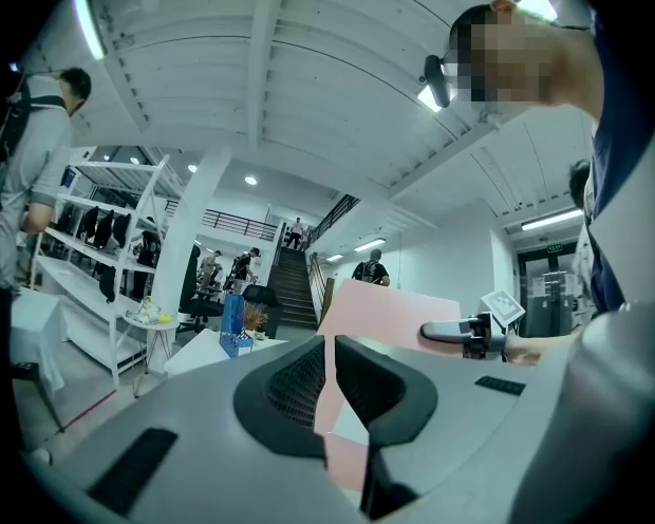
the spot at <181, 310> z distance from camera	145.8 cm
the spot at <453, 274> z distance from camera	216.3 cm
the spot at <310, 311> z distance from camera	427.7 cm
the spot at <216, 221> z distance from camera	589.2 cm
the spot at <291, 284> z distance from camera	468.7 cm
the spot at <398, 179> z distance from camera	195.6 cm
